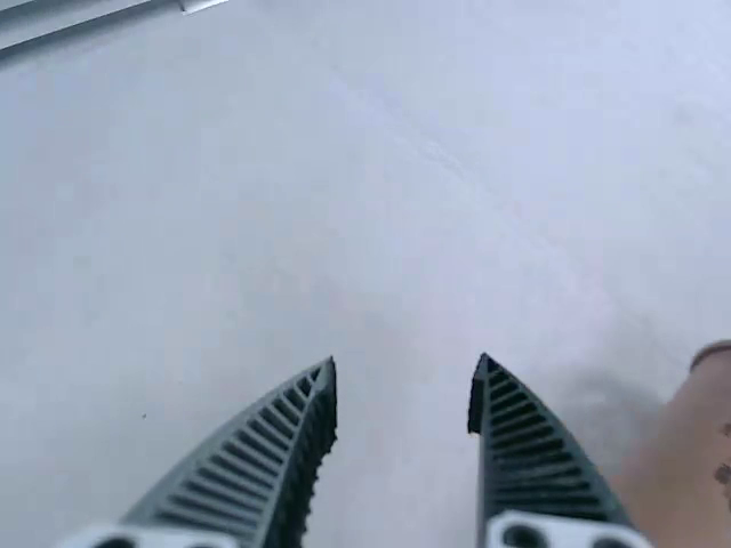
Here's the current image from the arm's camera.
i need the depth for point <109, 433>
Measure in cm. 18.9 cm from the camera.
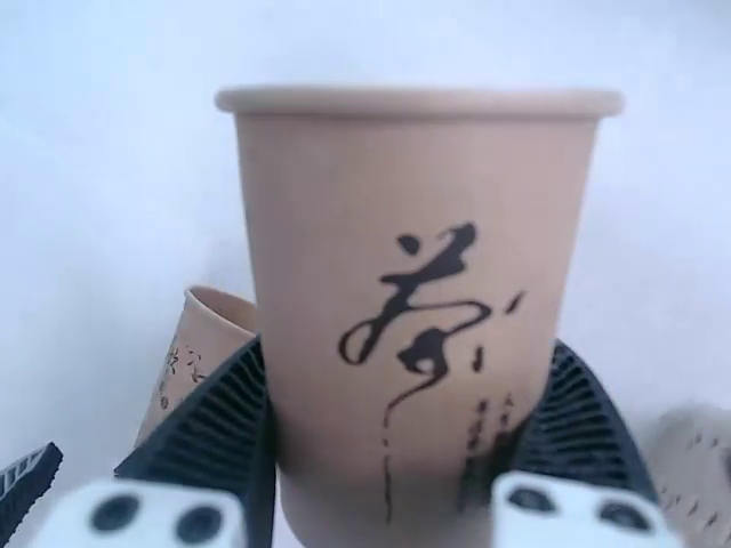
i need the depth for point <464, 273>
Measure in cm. 7.8 cm from the camera.
